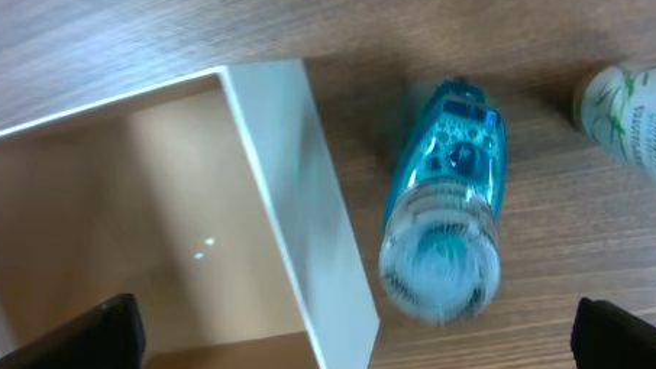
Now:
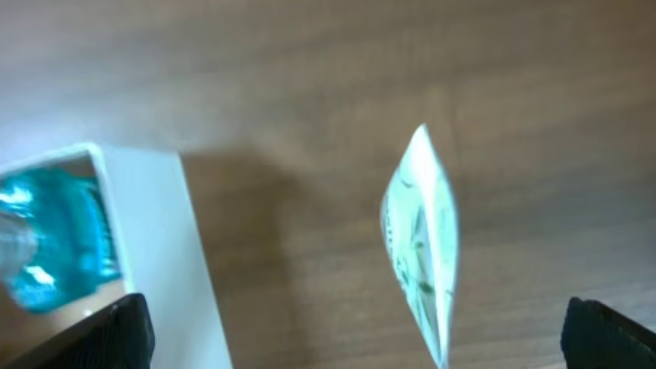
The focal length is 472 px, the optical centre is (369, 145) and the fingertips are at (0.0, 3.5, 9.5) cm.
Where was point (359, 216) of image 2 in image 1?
[537, 111]
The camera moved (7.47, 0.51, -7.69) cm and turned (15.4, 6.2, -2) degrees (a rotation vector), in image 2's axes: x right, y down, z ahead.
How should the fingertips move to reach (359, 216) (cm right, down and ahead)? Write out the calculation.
In image 1: (537, 111)
Lens distortion: small
Corrected for the turn = (537, 111) rotated by (-15.4, -6.2, 2) degrees = (482, 243)
Parallax in x = 482 - 359 = 123 px
Pixels from centre = 482 - 369 = 113 px
Depth = (focal length * move right - pixels from centre * move ahead) / parallax = (472 * 7.47 - 113 * (-7.69)) / 123 = (3525.84 - (-868.97)) / 123 = 4394.81 / 123 = 35.7 cm
Right of the camera = (x - centre x) * depth / focal length = (359 - 369) * 35.7 / 472 = -0.8 cm
Down from the camera = (y - centre y) * depth / focal length = (216 - 145) * 35.7 / 472 = 5.4 cm
Offset = (right, down, depth) - fingertips = (-0.8, 5.4, 35.7) - (0.0, 3.5, 9.5) = (-0.8, 1.9, 26.2) cm
Would the fingertips close on that exact spot? no
